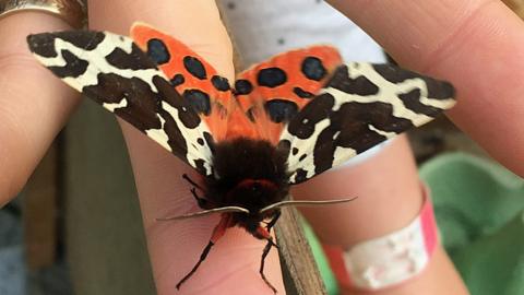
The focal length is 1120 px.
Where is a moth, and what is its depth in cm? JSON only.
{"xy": [243, 115], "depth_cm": 16.2}
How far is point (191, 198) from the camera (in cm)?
16.1
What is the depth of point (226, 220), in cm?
15.6
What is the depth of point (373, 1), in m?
0.171
